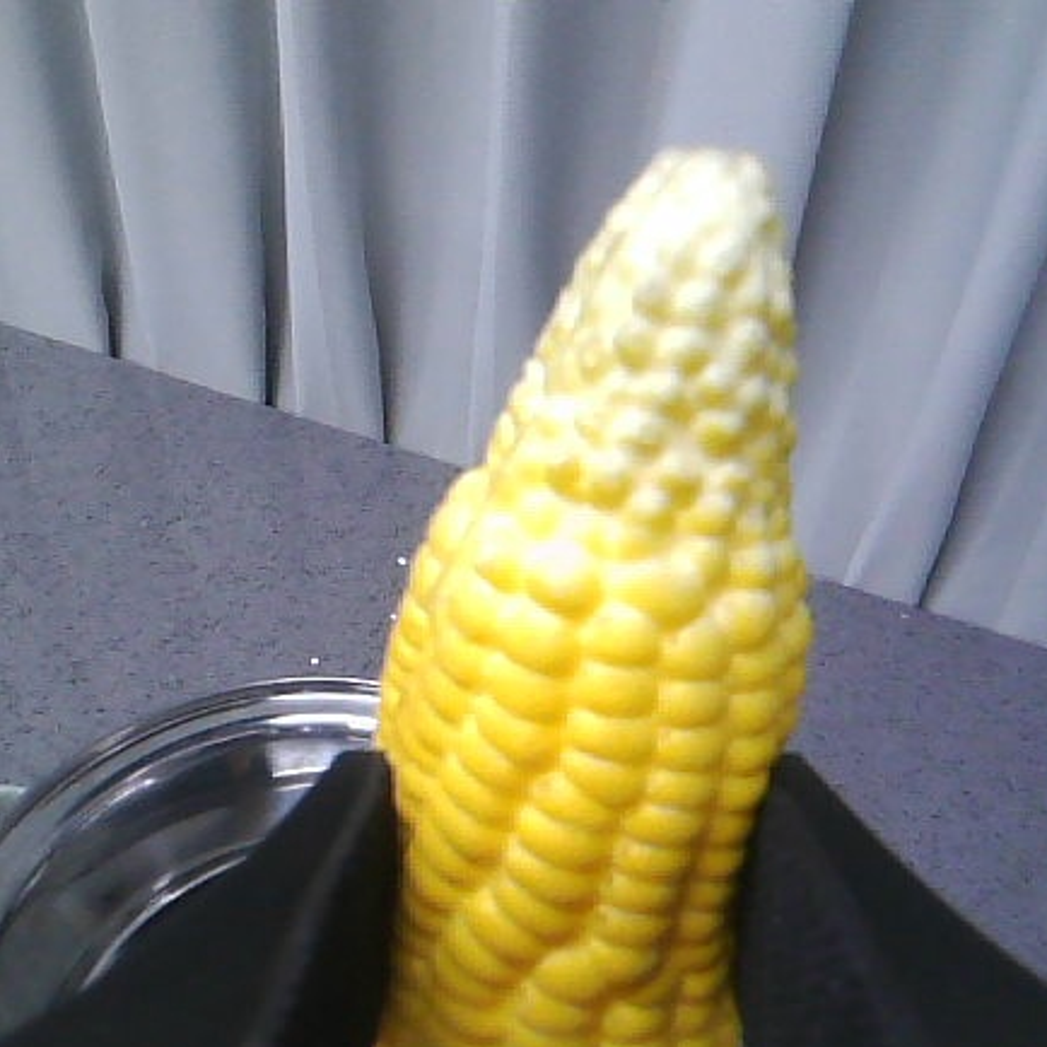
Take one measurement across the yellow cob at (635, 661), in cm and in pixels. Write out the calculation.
True size ≈ 4.0 cm
Edges: (392, 644), (801, 673)
Apparent size = √((801 - 392)² + (673 - 644)²) = 410 px
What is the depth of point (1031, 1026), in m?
0.073
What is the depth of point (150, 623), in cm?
64.8
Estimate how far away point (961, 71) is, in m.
0.552
